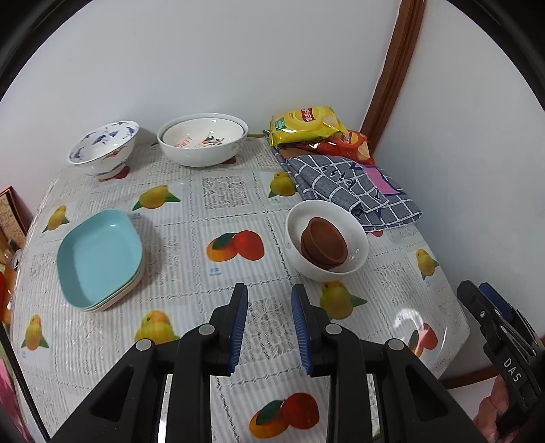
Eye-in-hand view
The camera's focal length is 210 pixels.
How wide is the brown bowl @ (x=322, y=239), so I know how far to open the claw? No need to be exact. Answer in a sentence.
In reality, the brown bowl @ (x=322, y=239) is 7 centimetres wide.

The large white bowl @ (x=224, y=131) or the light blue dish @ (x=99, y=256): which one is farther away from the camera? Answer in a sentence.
Checking the large white bowl @ (x=224, y=131) against the light blue dish @ (x=99, y=256), the farther from the camera turns out to be the large white bowl.

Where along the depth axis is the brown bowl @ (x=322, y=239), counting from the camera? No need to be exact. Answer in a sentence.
The camera sees the brown bowl @ (x=322, y=239) at a depth of 28 centimetres.

